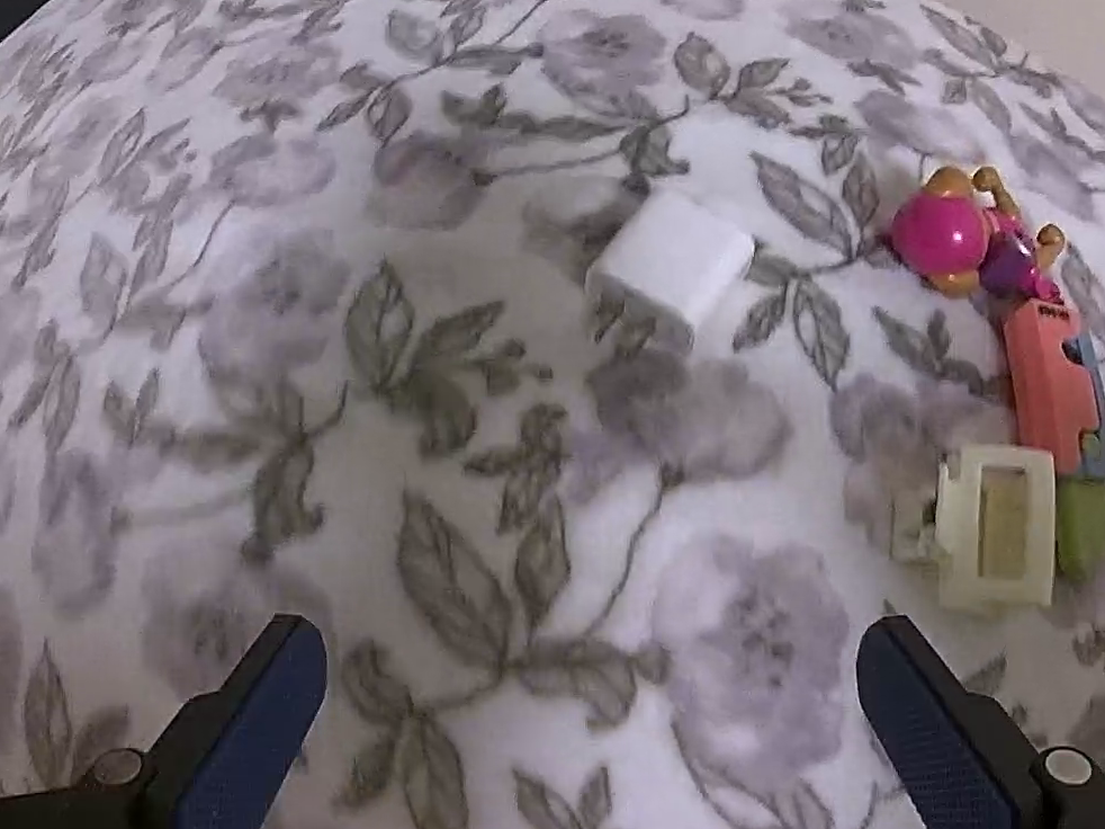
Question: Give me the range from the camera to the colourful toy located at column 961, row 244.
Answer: 22.4 cm

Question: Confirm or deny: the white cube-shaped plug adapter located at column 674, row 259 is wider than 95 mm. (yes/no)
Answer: No

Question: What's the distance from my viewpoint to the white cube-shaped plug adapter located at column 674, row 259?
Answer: 21.9 cm

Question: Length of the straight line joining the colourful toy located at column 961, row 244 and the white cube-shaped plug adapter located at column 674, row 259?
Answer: 11.1 cm

